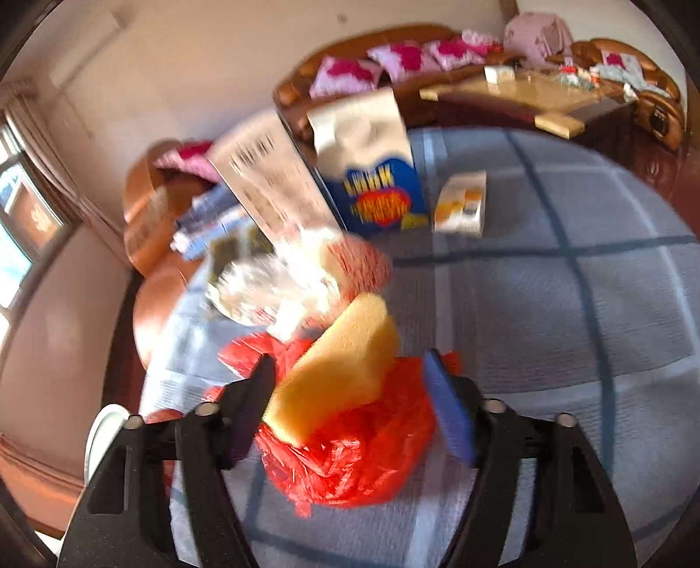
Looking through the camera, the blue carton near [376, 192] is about 0.200 meters away.
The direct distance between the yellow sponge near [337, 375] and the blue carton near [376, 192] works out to 0.145 meters.
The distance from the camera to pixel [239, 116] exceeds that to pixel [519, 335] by 1.794 meters.
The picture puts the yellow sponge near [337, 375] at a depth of 0.111 meters.
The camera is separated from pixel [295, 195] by 0.175 meters.
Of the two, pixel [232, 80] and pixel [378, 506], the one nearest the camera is pixel [378, 506].
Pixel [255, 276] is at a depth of 0.183 meters.
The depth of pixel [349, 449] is 0.105 meters.
